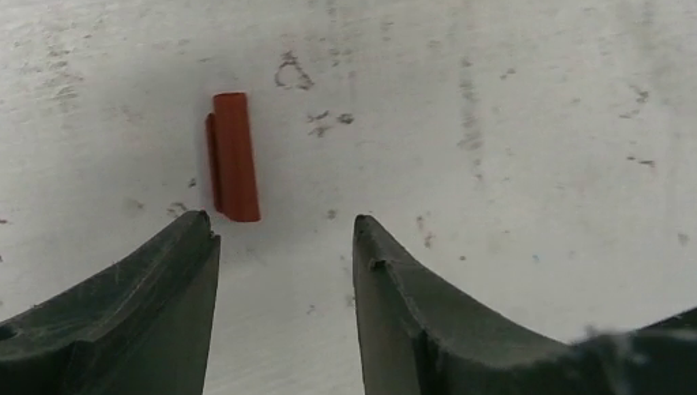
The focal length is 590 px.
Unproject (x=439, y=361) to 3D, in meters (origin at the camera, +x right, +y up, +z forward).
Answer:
(0.009, -0.017, 0.063)

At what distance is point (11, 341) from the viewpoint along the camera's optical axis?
0.222ft

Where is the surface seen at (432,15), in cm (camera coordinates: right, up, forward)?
(2.9, 6.4, 20.7)

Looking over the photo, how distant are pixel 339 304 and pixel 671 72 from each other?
0.166 m

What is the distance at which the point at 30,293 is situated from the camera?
7.22 inches

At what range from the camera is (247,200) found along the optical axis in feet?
0.632

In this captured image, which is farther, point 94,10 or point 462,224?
point 462,224

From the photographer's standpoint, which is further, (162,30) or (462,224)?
(462,224)

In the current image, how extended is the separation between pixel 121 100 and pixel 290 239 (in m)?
0.075

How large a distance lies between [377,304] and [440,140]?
0.439ft

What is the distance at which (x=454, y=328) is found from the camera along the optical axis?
0.080m

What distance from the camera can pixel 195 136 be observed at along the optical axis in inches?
7.42

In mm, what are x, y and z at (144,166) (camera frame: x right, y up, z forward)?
(-66, 10, 186)

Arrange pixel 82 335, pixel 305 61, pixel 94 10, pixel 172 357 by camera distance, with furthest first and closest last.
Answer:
pixel 305 61
pixel 94 10
pixel 172 357
pixel 82 335

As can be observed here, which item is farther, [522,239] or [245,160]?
[522,239]

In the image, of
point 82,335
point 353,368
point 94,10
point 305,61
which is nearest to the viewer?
point 82,335

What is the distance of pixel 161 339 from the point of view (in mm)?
94

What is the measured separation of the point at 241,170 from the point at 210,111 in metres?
0.022

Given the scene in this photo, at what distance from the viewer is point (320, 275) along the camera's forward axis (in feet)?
0.714

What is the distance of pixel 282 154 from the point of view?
20.1 cm

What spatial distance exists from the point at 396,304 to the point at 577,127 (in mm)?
179

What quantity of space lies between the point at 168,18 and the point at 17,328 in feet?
0.413

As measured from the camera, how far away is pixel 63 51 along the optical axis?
16.8cm
